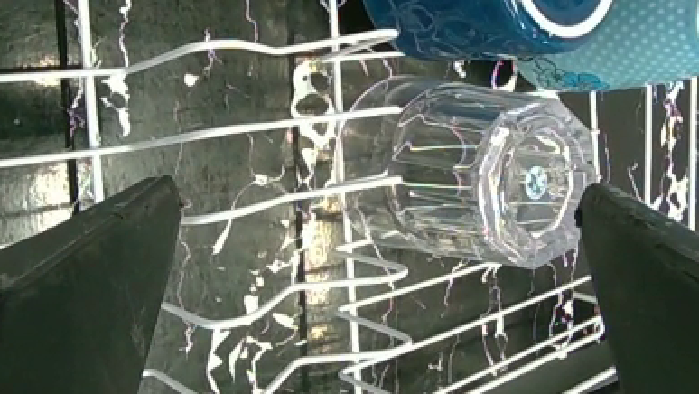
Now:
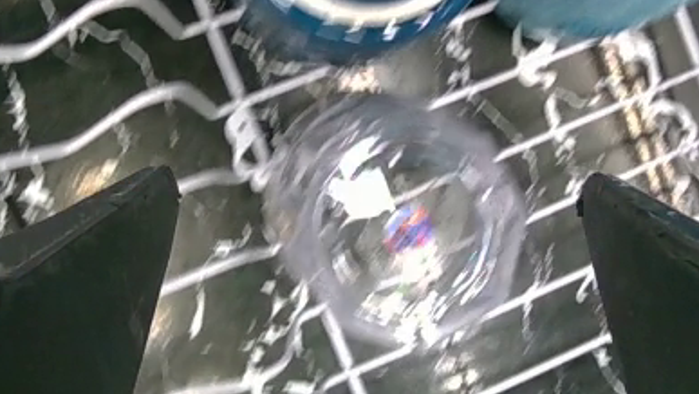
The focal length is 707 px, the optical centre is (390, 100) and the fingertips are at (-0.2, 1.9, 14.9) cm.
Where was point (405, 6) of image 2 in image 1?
[566, 29]
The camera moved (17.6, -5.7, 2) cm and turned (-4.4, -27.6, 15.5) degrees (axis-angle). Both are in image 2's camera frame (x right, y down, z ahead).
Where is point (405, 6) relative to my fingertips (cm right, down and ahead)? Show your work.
Same point in image 1: (566, 29)
Lens distortion: small
Corrected for the turn = (566, 29) rotated by (4.4, 27.6, -15.5) degrees = (972, -170)
Disparity in x = 972 − 405 = 567 px
Pixels from centre = 972 − 390 = 582 px
Depth = (focal length × move right − pixels from centre × move ahead) ÷ disparity = (707 × 17.6 − 582 × 2) ÷ 567 = (12443.2 − 1164) ÷ 567 = 11279.2 ÷ 567 = 19.9 cm
Right of the camera = (x − centre x) × depth ÷ focal length = (405 − 390) × 19.9 ÷ 707 = 0.4 cm
Down from the camera = (y − centre y) × depth ÷ focal length = (6 − 100) × 19.9 ÷ 707 = -2.6 cm
From the fingertips = (right, down, depth) − fingertips = (0.4, -2.6, 19.9) − (-0.2, 1.9, 14.9) = (0.6, -4.5, 5.0) cm
Between the fingers? no
